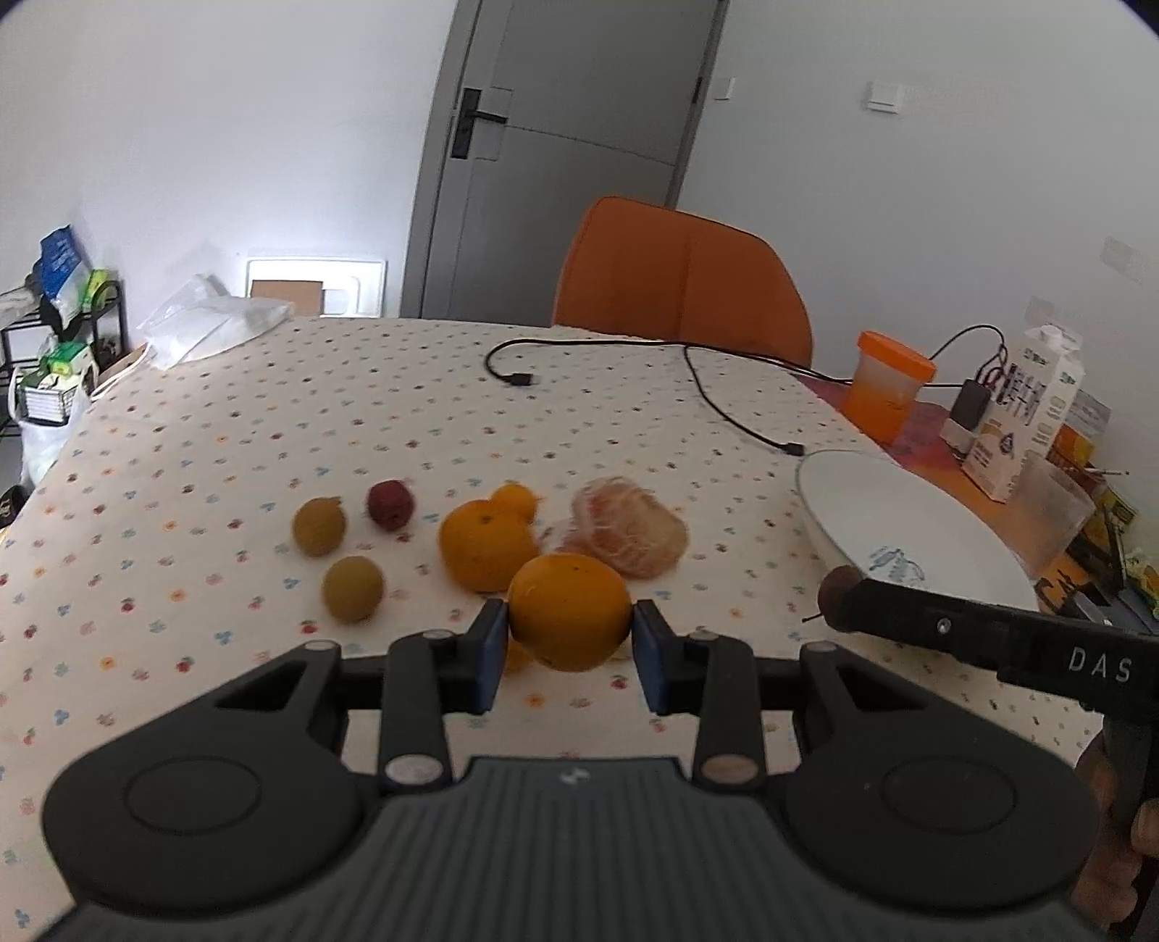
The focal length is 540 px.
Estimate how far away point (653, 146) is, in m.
1.566
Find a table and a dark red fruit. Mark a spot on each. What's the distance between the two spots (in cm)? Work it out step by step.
Table: at (218, 450), depth ≈ 27.3 cm
Dark red fruit: at (390, 504), depth ≈ 24.8 cm
Gap across the image ≈ 13.0 cm
Depth gap = 27.3 - 24.8 = 2.5 cm
Straight-line distance = √(gap across the image² + depth gap²) = √(13.0² + 2.5²) = 13.2 cm
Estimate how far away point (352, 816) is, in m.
0.048
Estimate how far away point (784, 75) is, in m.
1.130
